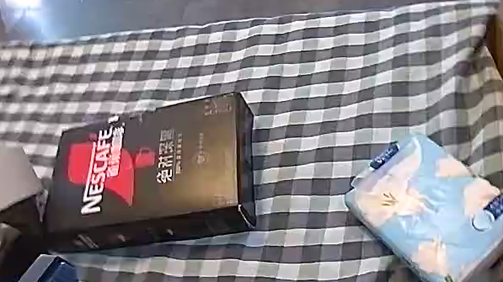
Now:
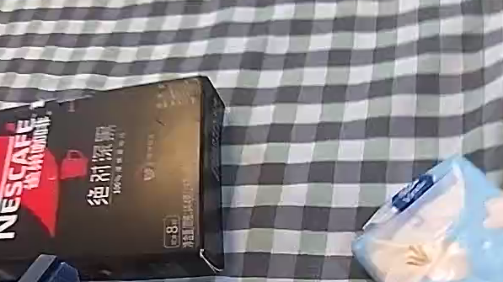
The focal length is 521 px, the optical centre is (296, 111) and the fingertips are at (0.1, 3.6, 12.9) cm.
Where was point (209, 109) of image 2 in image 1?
[242, 116]
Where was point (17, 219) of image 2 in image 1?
[102, 198]
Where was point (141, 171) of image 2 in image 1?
[195, 158]
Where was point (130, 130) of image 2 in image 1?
[185, 131]
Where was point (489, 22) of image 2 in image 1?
[445, 40]
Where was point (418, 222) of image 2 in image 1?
[389, 177]
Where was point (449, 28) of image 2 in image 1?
[416, 47]
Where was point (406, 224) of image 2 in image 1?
[380, 179]
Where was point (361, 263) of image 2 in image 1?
[352, 211]
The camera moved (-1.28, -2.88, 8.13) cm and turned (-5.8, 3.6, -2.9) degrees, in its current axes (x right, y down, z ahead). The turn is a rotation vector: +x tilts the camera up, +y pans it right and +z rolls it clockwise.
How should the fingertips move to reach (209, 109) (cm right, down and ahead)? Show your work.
Same point in image 1: (242, 116)
Lens distortion: small
With the camera's turn undone = (242, 116) rotated by (5.8, -3.6, 2.9) degrees = (209, 59)
Shift in y = 59 - 109 = -50 px
Pixels from centre = 59 - 111 = -52 px
Depth = (focal length * move down - pixels from centre * move ahead) / shift = (521 * (-2.88) - (-52) * 8.13) / (-50) = (-1500.48 - (-422.76)) / (-50) = -1077.72 / (-50) = 21.6 cm
Right of the camera = (x - centre x) * depth / focal length = (209 - 296) * 21.6 / 521 = -3.6 cm
Down from the camera = (y - centre y) * depth / focal length = (109 - 111) * 21.6 / 521 = -0.1 cm
From the fingertips = (right, down, depth) - fingertips = (-3.6, -0.1, 21.6) - (0.1, 3.6, 12.9) = (-3.7, -3.7, 8.7) cm
Between the fingers? no
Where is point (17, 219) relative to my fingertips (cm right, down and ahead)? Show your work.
Same point in image 1: (102, 198)
Lens distortion: too large to triangulate
Estimated depth ≈ 18.4 cm
Right of the camera ≈ -11.2 cm
Down from the camera ≈ 4.3 cm
From the fingertips = (right, down, depth) - fingertips = (-11.2, 4.3, 18.4) - (0.1, 3.6, 12.9) = (-11.3, 0.7, 5.5) cm
Between the fingers? no
